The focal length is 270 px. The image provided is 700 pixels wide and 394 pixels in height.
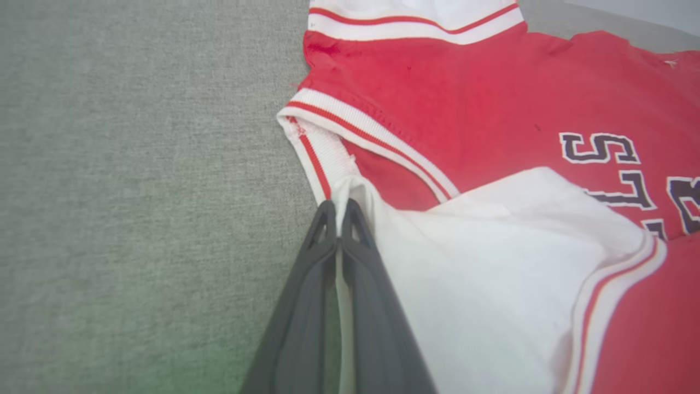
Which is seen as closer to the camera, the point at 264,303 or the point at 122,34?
the point at 264,303

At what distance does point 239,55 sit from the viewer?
15.2 cm

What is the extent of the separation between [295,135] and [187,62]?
0.08 metres

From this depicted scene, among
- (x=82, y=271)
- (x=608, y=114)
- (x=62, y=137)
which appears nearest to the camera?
(x=82, y=271)

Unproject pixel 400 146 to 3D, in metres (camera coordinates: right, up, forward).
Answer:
(0.024, 0.020, 0.128)

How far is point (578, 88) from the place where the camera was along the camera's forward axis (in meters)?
0.19

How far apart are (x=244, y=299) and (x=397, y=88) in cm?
12.8

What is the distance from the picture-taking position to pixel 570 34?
0.24 m

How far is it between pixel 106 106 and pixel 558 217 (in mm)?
218

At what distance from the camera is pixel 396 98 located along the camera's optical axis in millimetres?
145

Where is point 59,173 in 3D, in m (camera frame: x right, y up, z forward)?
(-0.122, 0.006, 0.105)

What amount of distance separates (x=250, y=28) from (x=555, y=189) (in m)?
0.19

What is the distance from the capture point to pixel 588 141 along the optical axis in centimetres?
16.6

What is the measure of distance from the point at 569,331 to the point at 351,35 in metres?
0.18

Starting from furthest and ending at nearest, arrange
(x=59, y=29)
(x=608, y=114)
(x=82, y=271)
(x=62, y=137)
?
(x=608, y=114)
(x=59, y=29)
(x=62, y=137)
(x=82, y=271)

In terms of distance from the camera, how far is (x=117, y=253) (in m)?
0.10

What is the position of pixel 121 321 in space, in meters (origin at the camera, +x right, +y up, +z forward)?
(-0.079, -0.046, 0.088)

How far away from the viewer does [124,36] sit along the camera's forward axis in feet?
0.48

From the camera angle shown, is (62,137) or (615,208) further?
(615,208)

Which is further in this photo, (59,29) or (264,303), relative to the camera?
(59,29)

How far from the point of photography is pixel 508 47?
0.19 m

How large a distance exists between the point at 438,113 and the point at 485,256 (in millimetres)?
80

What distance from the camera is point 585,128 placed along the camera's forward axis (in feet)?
0.56
